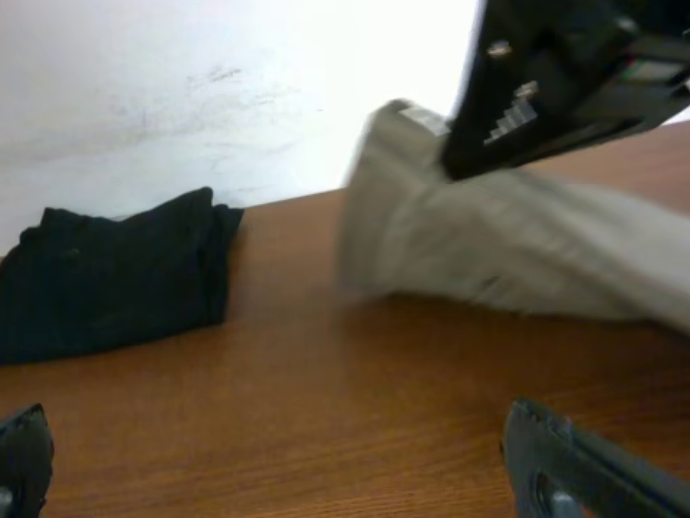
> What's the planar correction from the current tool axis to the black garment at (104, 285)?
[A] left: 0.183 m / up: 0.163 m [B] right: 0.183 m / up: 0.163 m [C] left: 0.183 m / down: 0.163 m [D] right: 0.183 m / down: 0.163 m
C
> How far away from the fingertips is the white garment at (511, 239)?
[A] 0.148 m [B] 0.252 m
B
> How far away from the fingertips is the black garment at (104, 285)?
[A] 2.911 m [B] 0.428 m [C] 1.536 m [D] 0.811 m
B
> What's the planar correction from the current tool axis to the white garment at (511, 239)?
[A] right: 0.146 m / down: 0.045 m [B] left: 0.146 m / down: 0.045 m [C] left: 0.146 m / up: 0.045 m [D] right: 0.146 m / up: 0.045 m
A
